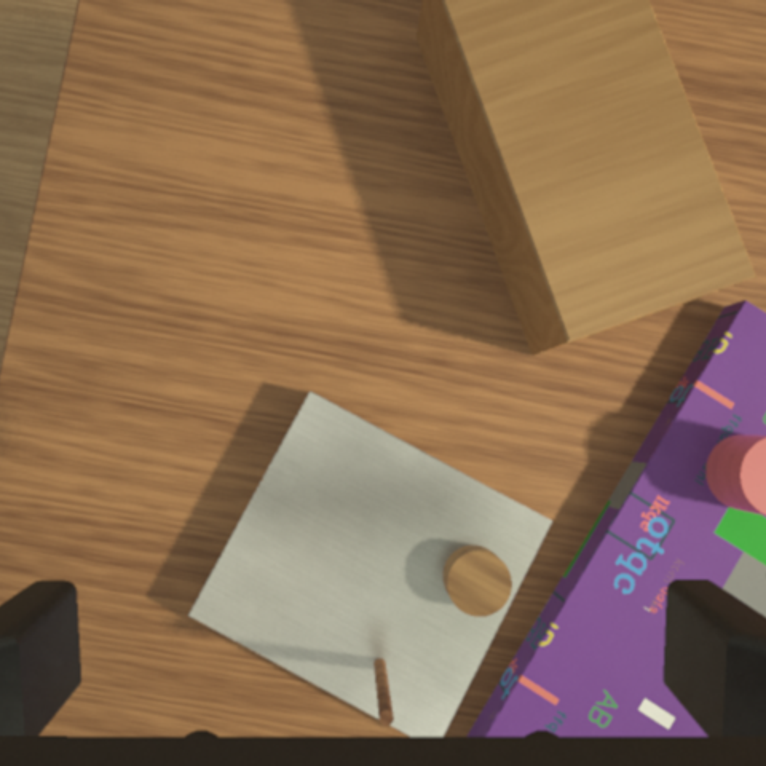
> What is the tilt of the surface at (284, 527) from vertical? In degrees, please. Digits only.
90
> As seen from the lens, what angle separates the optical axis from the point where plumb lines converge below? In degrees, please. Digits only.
5
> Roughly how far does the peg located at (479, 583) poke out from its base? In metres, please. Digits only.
0.012
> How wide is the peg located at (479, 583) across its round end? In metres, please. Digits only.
0.023
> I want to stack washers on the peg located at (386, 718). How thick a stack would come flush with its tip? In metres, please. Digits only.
0.044
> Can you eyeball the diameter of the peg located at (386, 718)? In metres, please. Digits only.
0.005
